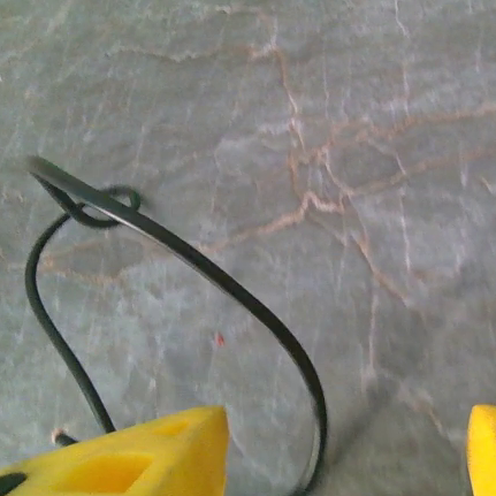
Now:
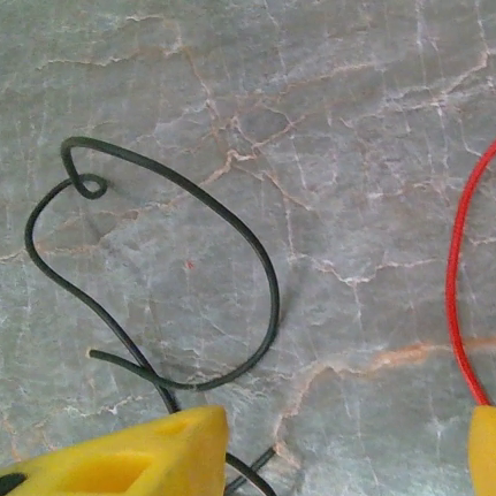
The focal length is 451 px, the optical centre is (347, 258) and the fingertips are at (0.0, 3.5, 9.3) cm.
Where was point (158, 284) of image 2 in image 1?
[173, 354]
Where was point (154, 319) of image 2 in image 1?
[157, 401]
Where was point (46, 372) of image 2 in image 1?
[15, 428]
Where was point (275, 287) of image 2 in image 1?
[322, 415]
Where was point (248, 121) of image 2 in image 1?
[341, 158]
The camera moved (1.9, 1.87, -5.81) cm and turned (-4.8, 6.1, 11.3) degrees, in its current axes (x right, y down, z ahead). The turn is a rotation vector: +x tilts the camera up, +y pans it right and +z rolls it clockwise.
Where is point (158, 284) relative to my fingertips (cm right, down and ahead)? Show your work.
In image 1: (173, 354)
Lens distortion: small
With the camera's turn undone = (173, 354) rotated by (4.8, -6.1, -11.3) degrees = (139, 356)
Parallax in y = 356 − 284 = 72 px
Pixels from centre = 356 − 258 = 98 px
Depth = (focal length × move down − pixels from centre × move ahead) ÷ parallax = (451 × 1.87 − 98 × (-5.81)) ÷ 72 = (843.37 − (-569.38)) ÷ 72 = 1412.75 ÷ 72 = 19.6 cm
Right of the camera = (x − centre x) × depth ÷ focal length = (158 − 347) × 19.6 ÷ 451 = -8.2 cm
Down from the camera = (y − centre y) × depth ÷ focal length = (284 − 258) × 19.6 ÷ 451 = 1.1 cm
From the fingertips = (right, down, depth) − fingertips = (-8.2, 1.1, 19.6) − (0.0, 3.5, 9.3) = (-8.2, -2.4, 10.3) cm
Between the fingers? no
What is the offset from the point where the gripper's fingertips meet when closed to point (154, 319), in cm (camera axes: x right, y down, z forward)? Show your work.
In image 1: (157, 401)
Lens distortion: small
With the camera's turn undone = (157, 401) rotated by (4.8, -6.1, -11.3) degrees = (133, 406)
Parallax in y = 406 − 319 = 87 px
Pixels from centre = 406 − 258 = 148 px
Depth = (focal length × move down − pixels from centre × move ahead) ÷ parallax = (451 × 1.87 − 148 × (-5.81)) ÷ 87 = (843.37 − (-859.88)) ÷ 87 = 1703.25 ÷ 87 = 19.6 cm
Right of the camera = (x − centre x) × depth ÷ focal length = (154 − 347) × 19.6 ÷ 451 = -8.4 cm
Down from the camera = (y − centre y) × depth ÷ focal length = (319 − 258) × 19.6 ÷ 451 = 2.7 cm
From the fingertips = (right, down, depth) − fingertips = (-8.4, 2.7, 19.6) − (0.0, 3.5, 9.3) = (-8.4, -0.8, 10.3) cm
Between the fingers? no
